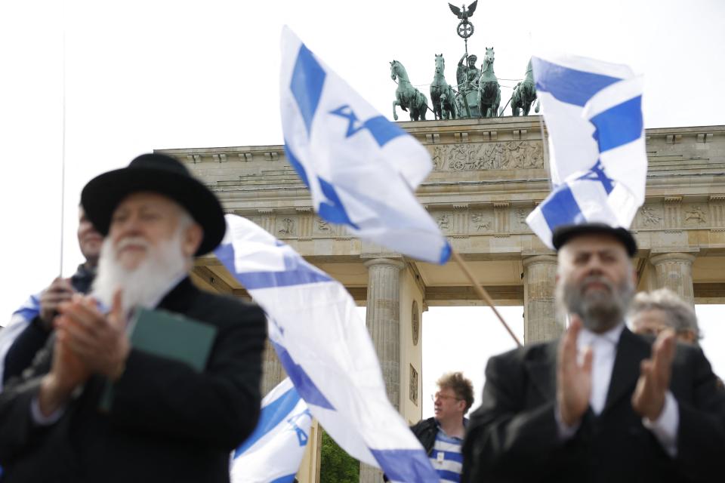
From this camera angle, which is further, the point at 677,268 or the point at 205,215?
the point at 677,268

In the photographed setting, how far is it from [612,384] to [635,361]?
134mm

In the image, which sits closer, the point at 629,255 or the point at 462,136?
the point at 629,255

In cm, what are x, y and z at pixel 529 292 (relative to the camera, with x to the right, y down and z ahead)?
(587, 180, 2988)

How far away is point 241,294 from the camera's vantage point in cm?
3703

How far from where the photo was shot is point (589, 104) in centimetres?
793

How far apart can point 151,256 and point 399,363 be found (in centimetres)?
2785

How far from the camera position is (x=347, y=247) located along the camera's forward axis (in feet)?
102

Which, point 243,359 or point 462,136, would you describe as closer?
point 243,359

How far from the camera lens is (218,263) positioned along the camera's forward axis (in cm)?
3253

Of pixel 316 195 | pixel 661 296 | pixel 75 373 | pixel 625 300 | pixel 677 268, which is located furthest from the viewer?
pixel 677 268

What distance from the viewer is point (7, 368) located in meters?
3.54

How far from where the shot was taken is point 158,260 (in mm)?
2926

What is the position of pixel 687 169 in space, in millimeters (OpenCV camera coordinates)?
(11291, -2505, 29453)

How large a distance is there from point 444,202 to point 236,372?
28178 mm

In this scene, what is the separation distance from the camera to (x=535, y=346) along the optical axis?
341 centimetres

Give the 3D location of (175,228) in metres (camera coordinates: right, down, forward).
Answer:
(-0.68, -0.05, 3.09)

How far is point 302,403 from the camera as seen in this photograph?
346 inches

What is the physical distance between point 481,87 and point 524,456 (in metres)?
32.7

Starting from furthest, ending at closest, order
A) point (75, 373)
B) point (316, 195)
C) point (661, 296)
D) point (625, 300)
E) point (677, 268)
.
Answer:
point (677, 268) > point (316, 195) > point (661, 296) > point (625, 300) > point (75, 373)

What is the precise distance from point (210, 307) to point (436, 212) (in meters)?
28.1

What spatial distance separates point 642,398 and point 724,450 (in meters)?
0.36

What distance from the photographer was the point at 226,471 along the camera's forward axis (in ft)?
10.0
